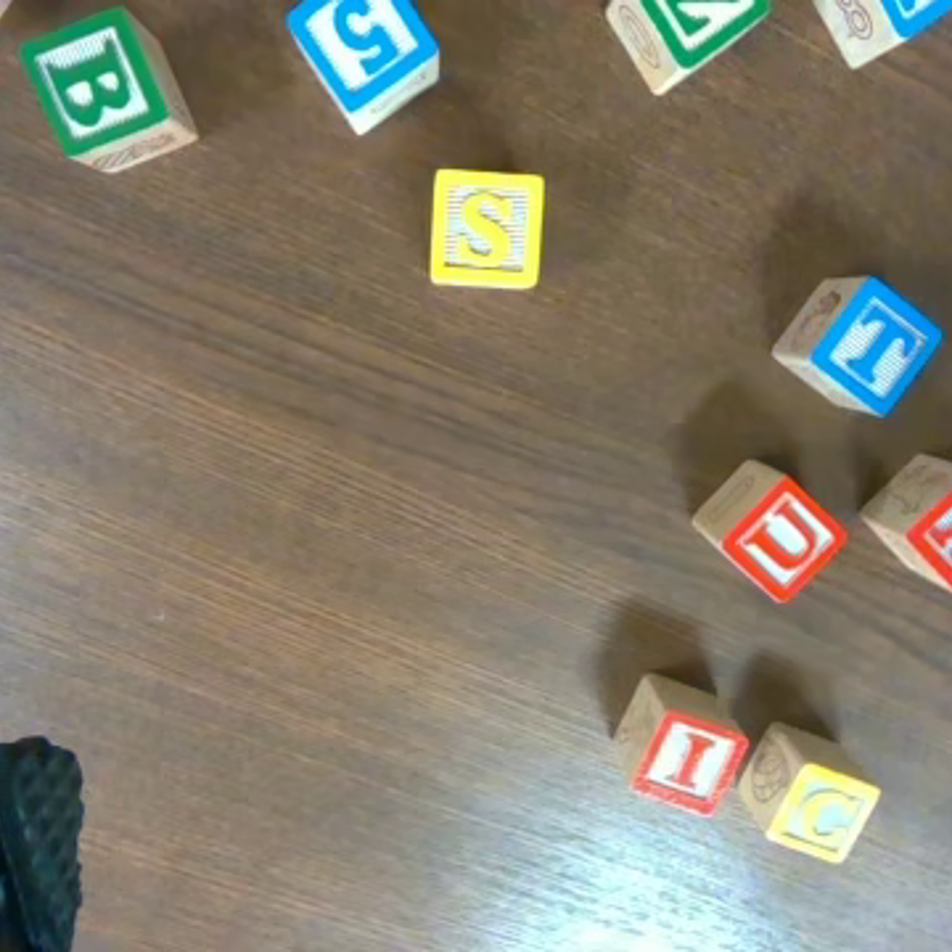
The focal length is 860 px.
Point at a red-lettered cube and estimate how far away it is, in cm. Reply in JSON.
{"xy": [770, 527], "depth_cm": 26.1}
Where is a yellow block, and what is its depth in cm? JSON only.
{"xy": [487, 202], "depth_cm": 23.6}
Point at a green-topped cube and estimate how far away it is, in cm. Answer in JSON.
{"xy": [99, 70], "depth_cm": 22.2}
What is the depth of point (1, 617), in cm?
27.9
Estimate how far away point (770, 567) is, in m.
0.26
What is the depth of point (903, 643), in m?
0.30
